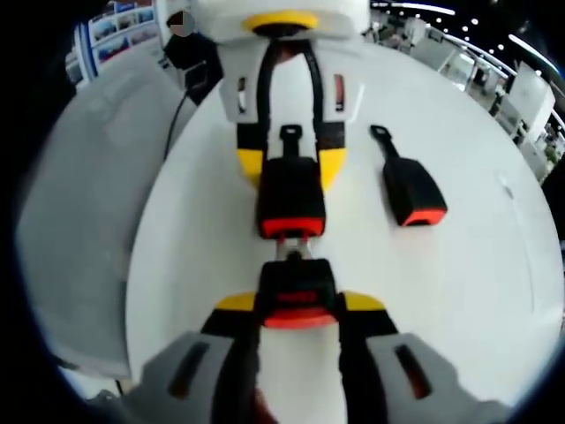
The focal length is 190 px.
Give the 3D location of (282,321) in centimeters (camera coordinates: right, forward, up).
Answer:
(-0.5, 10.1, -6.6)

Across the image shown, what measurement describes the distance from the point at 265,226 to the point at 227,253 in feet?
0.151

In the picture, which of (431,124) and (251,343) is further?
(431,124)

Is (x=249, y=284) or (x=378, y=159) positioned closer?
(x=249, y=284)

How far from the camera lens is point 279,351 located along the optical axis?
0.110 meters

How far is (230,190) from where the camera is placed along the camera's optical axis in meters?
0.183

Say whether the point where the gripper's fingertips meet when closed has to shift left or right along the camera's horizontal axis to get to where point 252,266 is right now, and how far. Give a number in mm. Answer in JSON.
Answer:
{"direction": "left", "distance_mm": 35}

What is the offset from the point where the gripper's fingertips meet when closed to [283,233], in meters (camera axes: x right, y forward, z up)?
(-0.009, 0.014, 0.047)

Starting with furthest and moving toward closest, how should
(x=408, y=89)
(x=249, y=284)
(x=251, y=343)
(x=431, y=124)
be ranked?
(x=408, y=89) → (x=431, y=124) → (x=249, y=284) → (x=251, y=343)

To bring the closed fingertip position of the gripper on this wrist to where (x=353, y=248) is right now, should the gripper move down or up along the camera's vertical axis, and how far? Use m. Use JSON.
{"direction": "up", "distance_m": 0.033}

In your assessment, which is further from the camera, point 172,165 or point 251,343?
point 172,165

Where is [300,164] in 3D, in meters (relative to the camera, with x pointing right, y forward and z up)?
(0.008, 0.157, 0.042)

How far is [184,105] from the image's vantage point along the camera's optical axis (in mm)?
263

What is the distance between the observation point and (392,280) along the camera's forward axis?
133 mm

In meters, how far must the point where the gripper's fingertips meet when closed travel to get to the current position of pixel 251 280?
0.039

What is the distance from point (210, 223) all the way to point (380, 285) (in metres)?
0.161

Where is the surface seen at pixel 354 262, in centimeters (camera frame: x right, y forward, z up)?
(5.2, 14.3, -4.0)

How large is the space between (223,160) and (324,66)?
6.21 inches

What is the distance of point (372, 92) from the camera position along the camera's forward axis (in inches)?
12.40

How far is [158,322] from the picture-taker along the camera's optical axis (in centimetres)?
11.4

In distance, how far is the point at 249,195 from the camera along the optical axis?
0.179 metres

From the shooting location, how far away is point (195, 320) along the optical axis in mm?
120

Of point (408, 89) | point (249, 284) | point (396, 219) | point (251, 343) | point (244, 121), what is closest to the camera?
point (251, 343)

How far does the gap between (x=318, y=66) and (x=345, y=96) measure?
0.089 ft

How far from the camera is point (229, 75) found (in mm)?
93

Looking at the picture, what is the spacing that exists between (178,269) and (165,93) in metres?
0.285

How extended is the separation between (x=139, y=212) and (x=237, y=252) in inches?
6.37
